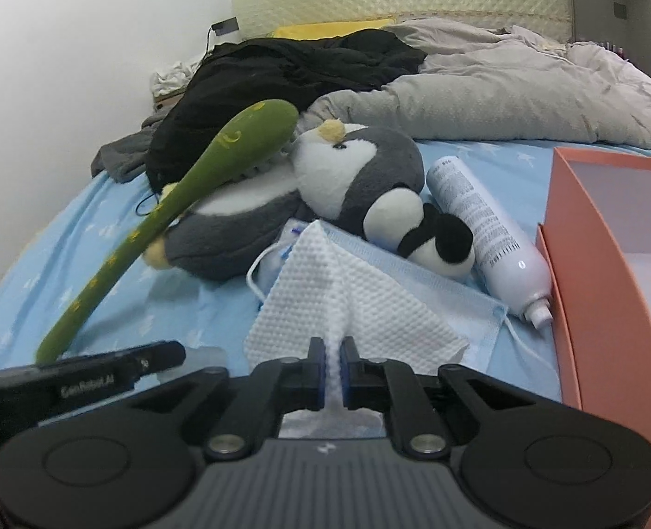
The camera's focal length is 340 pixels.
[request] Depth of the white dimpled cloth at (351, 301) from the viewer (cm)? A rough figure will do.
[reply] 15 cm
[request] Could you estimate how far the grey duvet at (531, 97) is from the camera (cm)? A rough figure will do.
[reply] 43 cm
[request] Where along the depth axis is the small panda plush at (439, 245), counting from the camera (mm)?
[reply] 262 mm
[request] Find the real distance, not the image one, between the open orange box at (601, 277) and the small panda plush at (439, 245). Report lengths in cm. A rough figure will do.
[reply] 13 cm
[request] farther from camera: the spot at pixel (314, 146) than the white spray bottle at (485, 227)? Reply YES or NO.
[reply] YES
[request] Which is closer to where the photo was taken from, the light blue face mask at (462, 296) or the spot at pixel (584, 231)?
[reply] the spot at pixel (584, 231)
